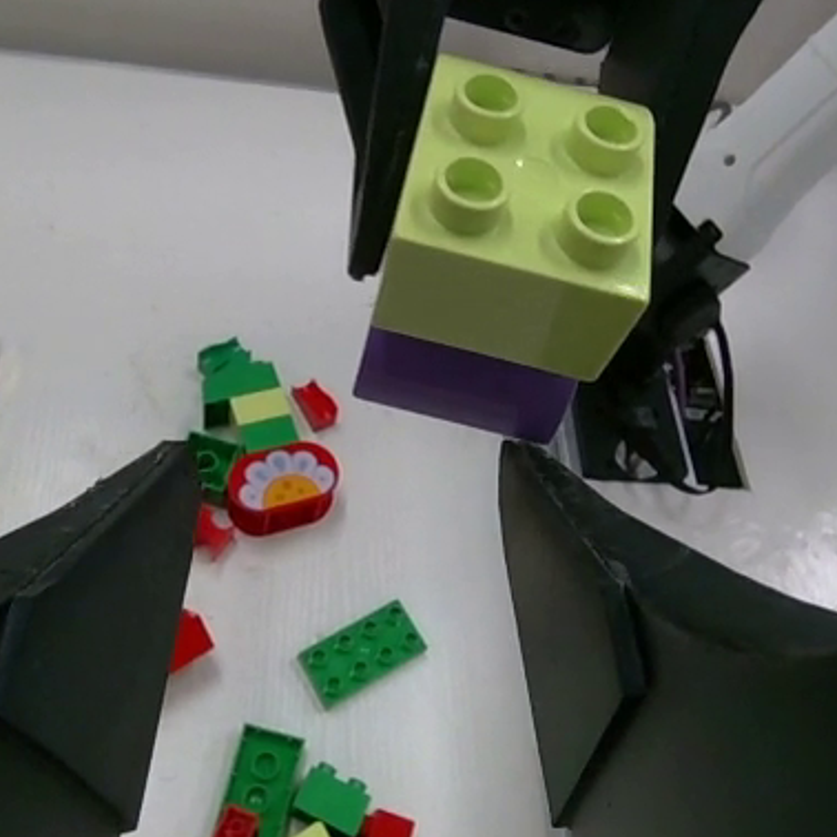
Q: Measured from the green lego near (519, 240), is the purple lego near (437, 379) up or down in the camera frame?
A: Down.
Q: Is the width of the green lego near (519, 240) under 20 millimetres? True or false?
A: False.
